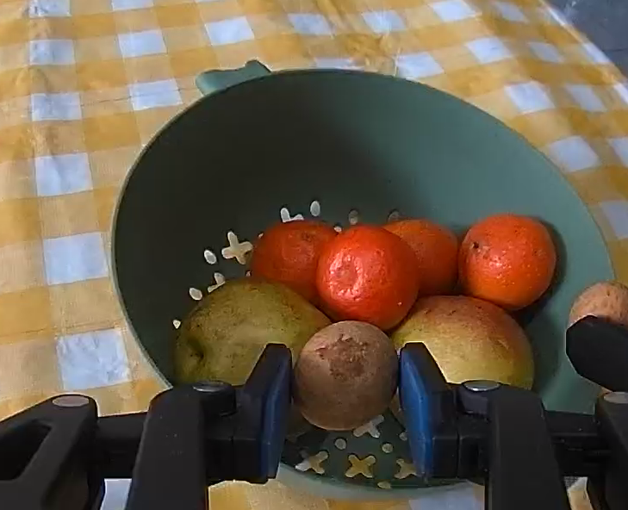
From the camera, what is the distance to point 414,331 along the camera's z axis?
25.6 cm

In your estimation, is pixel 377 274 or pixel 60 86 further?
pixel 60 86

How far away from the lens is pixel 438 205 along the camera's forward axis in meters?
0.33

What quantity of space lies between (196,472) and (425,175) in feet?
0.87

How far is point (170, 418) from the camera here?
0.10 metres

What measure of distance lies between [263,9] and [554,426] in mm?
423

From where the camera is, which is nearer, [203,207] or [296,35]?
[203,207]

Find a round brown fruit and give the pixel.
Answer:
[346, 374]

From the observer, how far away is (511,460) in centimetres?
8.1

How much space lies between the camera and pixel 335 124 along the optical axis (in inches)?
12.33

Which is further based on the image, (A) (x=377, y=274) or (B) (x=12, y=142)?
(B) (x=12, y=142)

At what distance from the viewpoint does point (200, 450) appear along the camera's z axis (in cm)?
8.7

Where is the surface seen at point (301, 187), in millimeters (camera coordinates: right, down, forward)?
(-6, -35, 332)

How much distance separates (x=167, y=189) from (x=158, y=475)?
0.20m

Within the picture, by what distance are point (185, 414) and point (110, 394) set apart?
189 mm

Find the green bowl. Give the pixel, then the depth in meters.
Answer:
(349,148), 0.323 meters

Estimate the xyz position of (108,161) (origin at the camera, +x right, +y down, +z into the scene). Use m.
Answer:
(-0.116, -0.051, 0.348)

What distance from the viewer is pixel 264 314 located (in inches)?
9.21

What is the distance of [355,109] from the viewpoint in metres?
0.31
